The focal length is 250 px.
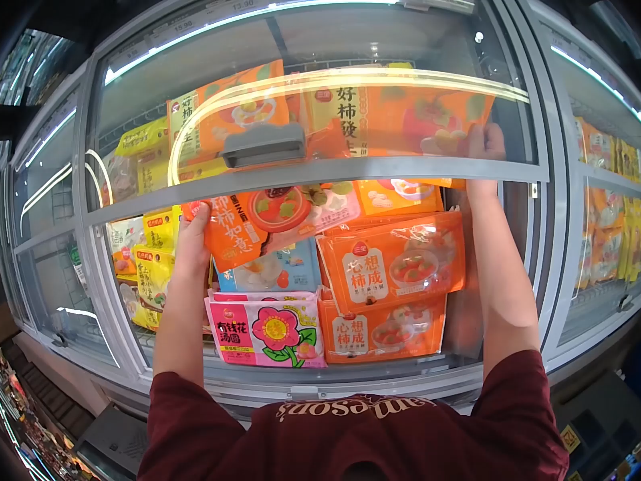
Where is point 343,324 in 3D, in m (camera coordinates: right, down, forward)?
(0.047, 0.171, 0.485)

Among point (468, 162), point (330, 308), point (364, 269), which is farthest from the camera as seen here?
point (330, 308)

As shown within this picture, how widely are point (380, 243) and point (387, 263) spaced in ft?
0.121

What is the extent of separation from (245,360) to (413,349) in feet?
1.271

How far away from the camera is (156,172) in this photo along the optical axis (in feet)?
1.771

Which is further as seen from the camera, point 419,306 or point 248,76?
point 419,306

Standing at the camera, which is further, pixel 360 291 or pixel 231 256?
pixel 360 291

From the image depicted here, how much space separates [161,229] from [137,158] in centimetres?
23.0

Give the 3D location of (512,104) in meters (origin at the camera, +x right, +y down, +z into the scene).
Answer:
(0.246, -0.181, 0.212)

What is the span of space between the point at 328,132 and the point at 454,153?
18.2 centimetres

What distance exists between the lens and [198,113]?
0.409 metres

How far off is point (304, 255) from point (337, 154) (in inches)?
9.05

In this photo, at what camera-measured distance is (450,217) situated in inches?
15.76

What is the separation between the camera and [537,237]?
240mm

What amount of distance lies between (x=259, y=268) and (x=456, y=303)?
1.416 feet

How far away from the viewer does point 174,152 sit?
17.01 inches

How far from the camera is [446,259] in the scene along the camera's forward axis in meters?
0.411

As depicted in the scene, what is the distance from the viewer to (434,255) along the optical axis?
41.3 cm

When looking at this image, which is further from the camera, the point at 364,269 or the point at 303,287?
the point at 303,287

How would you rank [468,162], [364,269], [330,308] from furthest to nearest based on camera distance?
[330,308], [364,269], [468,162]

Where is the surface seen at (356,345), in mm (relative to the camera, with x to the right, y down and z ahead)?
(76, 222, 489)

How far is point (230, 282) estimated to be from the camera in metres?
0.530

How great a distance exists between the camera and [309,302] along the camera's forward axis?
19.22 inches
